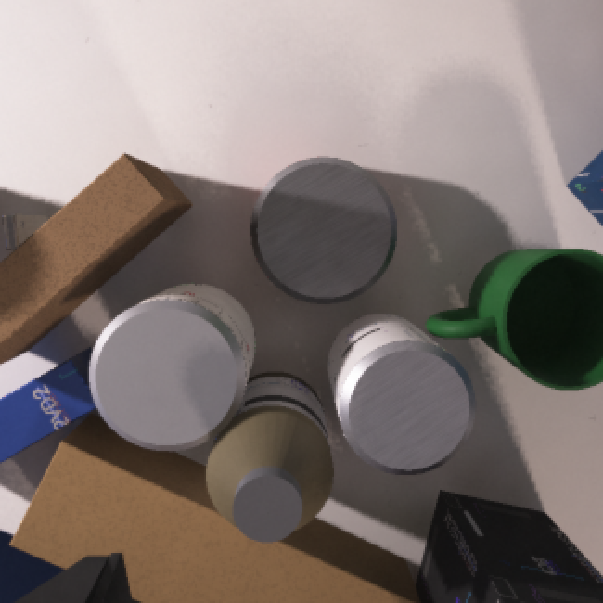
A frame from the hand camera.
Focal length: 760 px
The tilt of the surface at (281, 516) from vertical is 90 deg.
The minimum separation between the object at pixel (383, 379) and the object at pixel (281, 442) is 1 cm.
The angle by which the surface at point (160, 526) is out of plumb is 90 deg.
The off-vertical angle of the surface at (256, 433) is 31 deg.
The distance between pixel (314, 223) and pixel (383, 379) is 12 cm.
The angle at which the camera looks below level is 84 deg.
